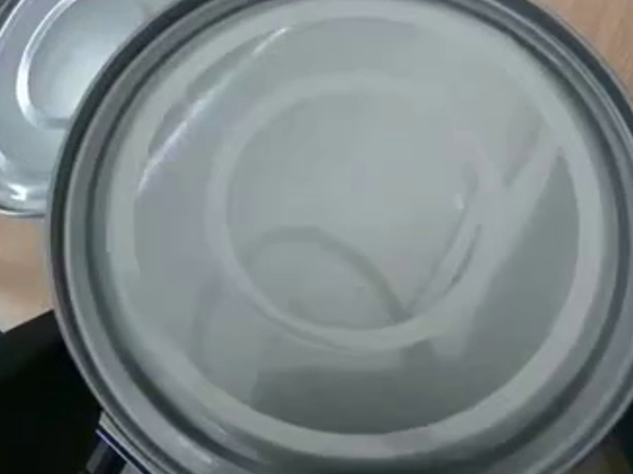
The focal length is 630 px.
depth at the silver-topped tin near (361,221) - 8.5 centimetres
